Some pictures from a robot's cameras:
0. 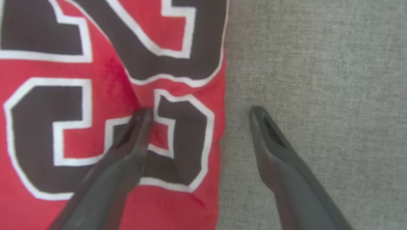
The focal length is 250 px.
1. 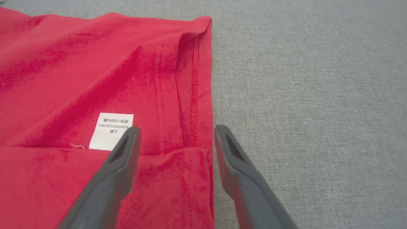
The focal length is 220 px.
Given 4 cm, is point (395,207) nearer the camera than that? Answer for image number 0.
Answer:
no
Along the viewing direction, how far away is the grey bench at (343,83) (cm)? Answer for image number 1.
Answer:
20.1
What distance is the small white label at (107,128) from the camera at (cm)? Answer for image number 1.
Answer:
15.6
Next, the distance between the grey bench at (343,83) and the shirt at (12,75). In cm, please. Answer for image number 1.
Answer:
29.1
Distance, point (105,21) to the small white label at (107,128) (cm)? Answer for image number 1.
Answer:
11.7
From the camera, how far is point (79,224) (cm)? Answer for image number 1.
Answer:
5.9
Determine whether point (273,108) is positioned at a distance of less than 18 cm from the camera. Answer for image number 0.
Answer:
yes
